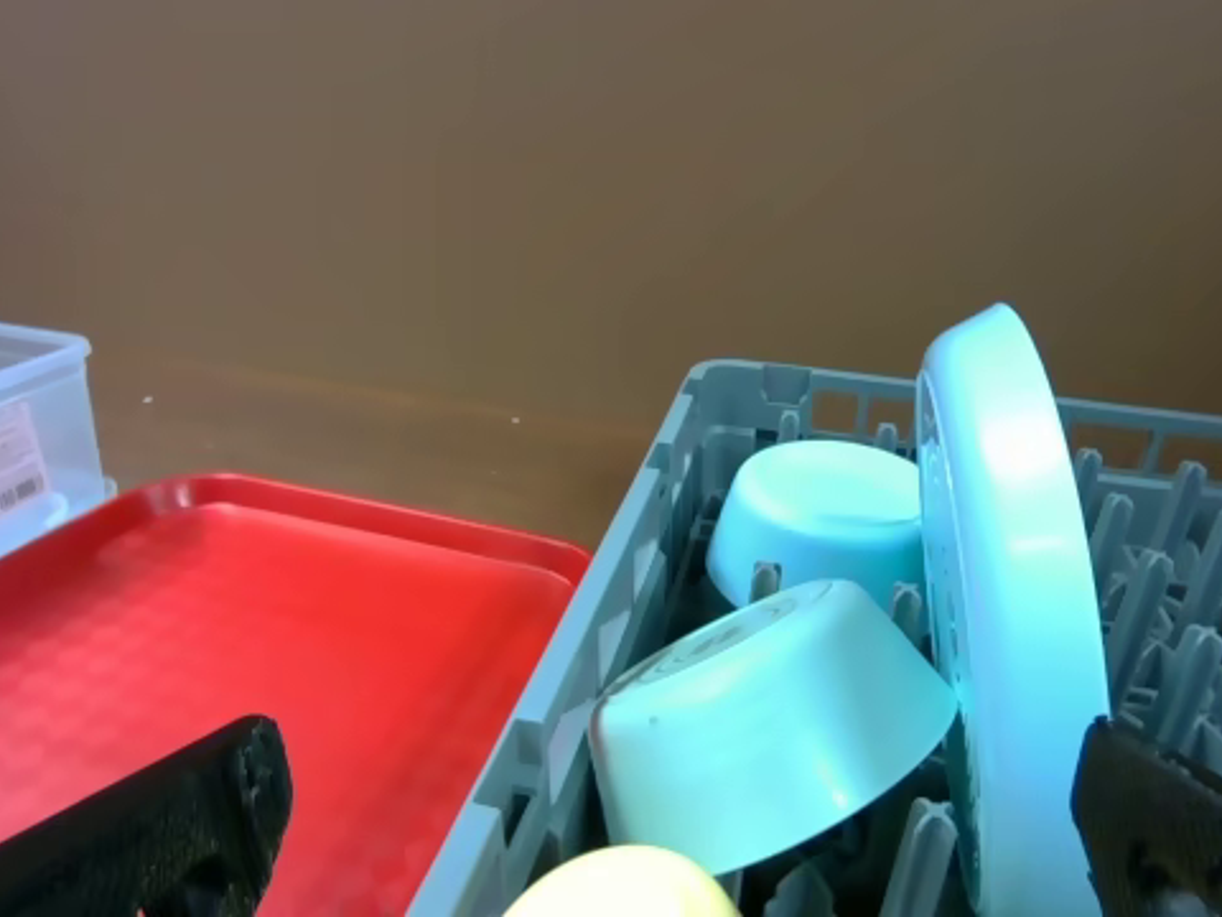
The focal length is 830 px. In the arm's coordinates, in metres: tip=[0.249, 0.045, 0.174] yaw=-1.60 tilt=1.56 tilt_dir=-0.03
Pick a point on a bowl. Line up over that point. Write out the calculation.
Bowl: pixel (777, 717)
Spot straight below the gripper: below the image
Gap right in the image ≈ 0.029 m
Gap up in the image ≈ 0.092 m
Image right, in the arm's axes = (cos(yaw), sin(yaw)) = (cos(-1.60), sin(-1.60)) = (-0.029, -1.000)
Image up, in the arm's axes = (-sin(yaw), cos(yaw)) = (1.000, -0.029)
Move = gap right × image right + gap up × image up = 0.029 × (-0.029, -1.000) + 0.092 × (1.000, -0.029) = (0.091, -0.032) m
Goal = tip + move = (0.249, 0.045) + (0.091, -0.032) = (0.340, 0.013) m
Distance to move = √(0.091² + (-0.032)²) = 0.096 m
Already lined up (within 0.02 m)? 0.096 ≥ 0.02, so no
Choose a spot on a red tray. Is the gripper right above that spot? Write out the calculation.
Red tray: pixel (240, 597)
Spot straight below the gripper: below the image
Gap right in the image ≈ -0.213 m
Gap up in the image ≈ 0.276 m
Image right, in the arm's axes = (cos(yaw), sin(yaw)) = (cos(-1.60), sin(-1.60)) = (-0.029, -1.000)
Image up, in the arm's axes = (-sin(yaw), cos(yaw)) = (1.000, -0.029)
Move = gap right × image right + gap up × image up = -0.213 × (-0.029, -1.000) + 0.276 × (1.000, -0.029) = (0.282, 0.205) m
Goal = tip + move = (0.249, 0.045) + (0.282, 0.205) = (0.531, 0.250) m
Distance to move = √(0.282² + 0.205²) = 0.349 m
Lined up (within 0.02 m)? 0.349 ≥ 0.02, so no
